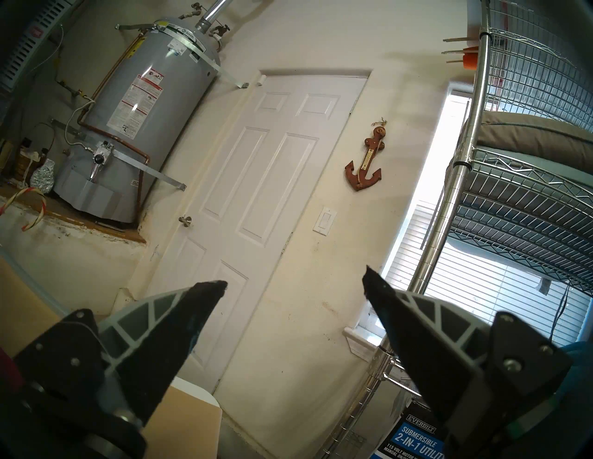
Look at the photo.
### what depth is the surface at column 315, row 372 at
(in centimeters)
82.6 cm

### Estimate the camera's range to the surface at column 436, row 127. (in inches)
34.3 in

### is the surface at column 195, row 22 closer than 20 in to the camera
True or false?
false

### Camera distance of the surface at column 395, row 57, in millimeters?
1057 mm

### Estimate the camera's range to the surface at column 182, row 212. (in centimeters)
150.4 cm

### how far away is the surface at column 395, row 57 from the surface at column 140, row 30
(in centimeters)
170.6 cm

